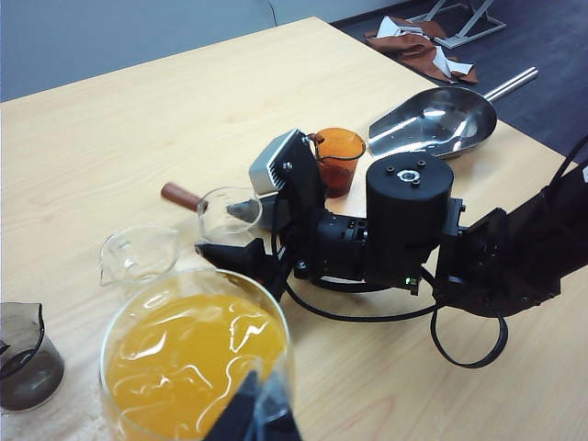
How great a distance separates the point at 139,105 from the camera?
1.882 feet

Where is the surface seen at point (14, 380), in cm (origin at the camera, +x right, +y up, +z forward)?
(-18.9, -10.5, 27.4)

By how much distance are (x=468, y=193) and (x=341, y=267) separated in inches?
10.17

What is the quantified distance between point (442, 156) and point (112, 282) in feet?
1.335

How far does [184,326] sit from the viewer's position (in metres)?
0.175

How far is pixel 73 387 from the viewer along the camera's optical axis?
0.322 m

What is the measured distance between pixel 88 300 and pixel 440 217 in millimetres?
306

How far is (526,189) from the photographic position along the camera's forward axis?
1.782ft

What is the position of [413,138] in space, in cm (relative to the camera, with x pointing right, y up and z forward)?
(15.1, 11.2, 56.1)

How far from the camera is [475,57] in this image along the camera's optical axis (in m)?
2.647

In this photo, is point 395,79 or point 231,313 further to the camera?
point 395,79

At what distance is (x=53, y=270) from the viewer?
0.388 m

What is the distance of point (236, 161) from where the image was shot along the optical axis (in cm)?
51.9

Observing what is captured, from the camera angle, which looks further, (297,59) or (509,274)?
(297,59)

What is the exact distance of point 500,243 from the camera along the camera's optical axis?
28.0 cm

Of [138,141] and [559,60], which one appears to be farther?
[559,60]

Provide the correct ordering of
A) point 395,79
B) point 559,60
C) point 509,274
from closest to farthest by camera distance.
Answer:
point 509,274 → point 395,79 → point 559,60

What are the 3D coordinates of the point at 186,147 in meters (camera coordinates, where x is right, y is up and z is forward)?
(-0.146, 0.093, 0.526)

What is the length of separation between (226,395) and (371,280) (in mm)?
213

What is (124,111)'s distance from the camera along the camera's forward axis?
56.0 cm

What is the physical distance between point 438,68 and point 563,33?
4.444 ft

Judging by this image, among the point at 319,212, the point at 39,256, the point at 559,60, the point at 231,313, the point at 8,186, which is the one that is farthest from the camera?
the point at 559,60

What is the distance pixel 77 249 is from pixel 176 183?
126mm
